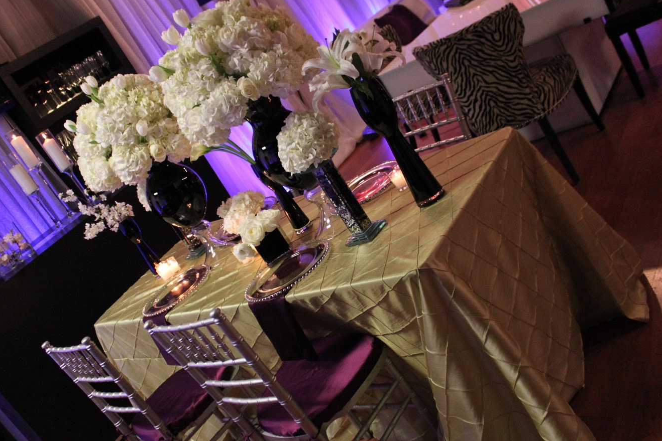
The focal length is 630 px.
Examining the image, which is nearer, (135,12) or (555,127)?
(555,127)

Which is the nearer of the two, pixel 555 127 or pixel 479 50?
pixel 479 50

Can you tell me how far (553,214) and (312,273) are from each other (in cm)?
81

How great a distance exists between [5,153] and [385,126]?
3.10 meters

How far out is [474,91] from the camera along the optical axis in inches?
121

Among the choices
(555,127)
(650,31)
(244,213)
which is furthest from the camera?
(650,31)

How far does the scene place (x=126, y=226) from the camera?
2.58 metres

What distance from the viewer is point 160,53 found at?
16.1 ft

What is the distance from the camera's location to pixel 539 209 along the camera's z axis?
2037mm

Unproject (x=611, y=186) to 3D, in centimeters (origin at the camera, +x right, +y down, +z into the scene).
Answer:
(129, -15, 293)

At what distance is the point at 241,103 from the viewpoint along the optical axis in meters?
1.63

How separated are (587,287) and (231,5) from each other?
1.44 metres

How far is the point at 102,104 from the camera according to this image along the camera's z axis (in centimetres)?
200

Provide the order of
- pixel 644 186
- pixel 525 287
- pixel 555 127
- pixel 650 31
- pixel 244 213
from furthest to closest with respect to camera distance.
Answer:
pixel 650 31 → pixel 555 127 → pixel 644 186 → pixel 244 213 → pixel 525 287

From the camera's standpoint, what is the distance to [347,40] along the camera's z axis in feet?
5.09

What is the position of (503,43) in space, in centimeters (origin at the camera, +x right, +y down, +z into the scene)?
(79, -81, 292)

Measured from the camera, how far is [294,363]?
2009 millimetres

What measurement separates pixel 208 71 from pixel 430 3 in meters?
6.44

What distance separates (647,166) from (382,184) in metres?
1.47

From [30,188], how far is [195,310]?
1799 millimetres

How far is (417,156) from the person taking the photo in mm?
1753

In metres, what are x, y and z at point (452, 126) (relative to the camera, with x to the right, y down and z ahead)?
(0.90, -0.70, 4.72)

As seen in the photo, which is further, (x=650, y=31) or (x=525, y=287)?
(x=650, y=31)
